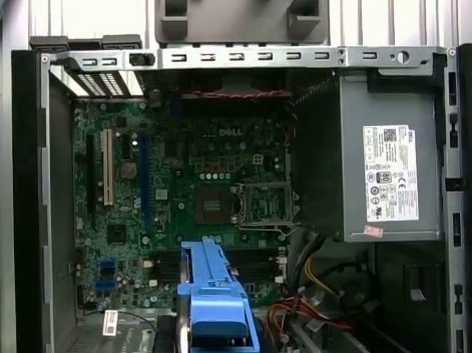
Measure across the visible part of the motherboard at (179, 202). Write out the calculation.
Real size ~ 24.6 cm
Opposite edges: (76, 204), (293, 201)
Apparent size = sqrt((293 - 76)**2 + (204 - 201)**2) = 217 px
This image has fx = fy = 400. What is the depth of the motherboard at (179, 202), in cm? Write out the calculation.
Depth = focal length * real size / apparent size = 400 * 24.6 / 217 = 45.3 cm
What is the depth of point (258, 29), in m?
0.475
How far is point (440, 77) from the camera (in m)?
0.311
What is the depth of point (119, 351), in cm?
38.2
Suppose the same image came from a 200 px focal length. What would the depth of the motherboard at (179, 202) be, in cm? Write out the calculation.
Depth = focal length * real size / apparent size = 200 * 24.6 / 217 = 22.7 cm
